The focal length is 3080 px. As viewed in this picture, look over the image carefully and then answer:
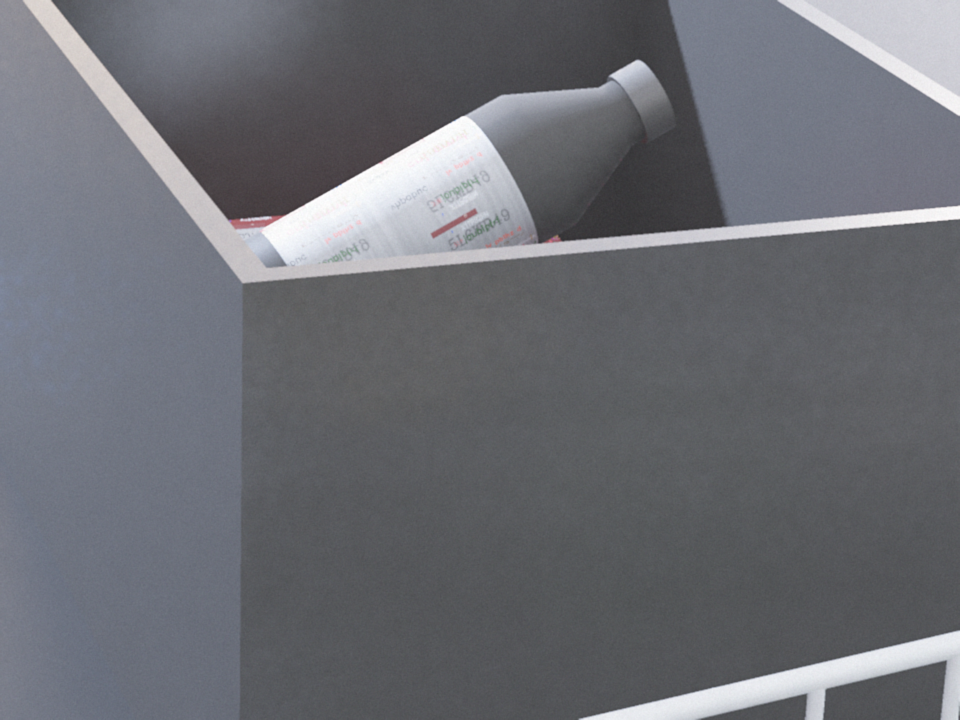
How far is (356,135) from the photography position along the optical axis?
1.333m

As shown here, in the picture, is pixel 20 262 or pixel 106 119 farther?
pixel 20 262

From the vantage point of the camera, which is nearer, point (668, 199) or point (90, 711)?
point (90, 711)

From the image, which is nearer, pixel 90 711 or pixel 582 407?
pixel 582 407

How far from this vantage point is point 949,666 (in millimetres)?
925

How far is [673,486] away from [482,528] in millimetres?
65

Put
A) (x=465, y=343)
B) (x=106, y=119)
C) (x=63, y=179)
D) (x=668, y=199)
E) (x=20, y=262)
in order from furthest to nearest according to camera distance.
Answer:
(x=668, y=199)
(x=20, y=262)
(x=63, y=179)
(x=106, y=119)
(x=465, y=343)

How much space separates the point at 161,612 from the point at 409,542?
0.132 meters

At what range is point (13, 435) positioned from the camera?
4.240 feet

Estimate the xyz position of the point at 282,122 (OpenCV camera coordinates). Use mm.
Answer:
(-85, -102, 1319)

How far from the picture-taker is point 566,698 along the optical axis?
1003mm

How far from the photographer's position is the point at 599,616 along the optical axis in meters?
0.996

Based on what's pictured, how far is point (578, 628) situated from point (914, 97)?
254 mm

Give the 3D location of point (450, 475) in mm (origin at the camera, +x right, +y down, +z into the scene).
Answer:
(-9, 36, 958)

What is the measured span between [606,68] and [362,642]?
18.07 inches

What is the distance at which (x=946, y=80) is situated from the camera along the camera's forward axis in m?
1.893

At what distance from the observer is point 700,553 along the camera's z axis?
3.281 ft

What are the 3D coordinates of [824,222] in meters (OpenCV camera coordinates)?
(0.109, -0.044, 0.978)

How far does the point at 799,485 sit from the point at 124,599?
261mm

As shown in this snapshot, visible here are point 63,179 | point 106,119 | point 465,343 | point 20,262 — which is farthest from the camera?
point 20,262

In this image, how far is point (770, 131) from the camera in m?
1.240

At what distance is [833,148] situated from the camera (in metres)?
1.187

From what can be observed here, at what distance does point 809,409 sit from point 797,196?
243 mm
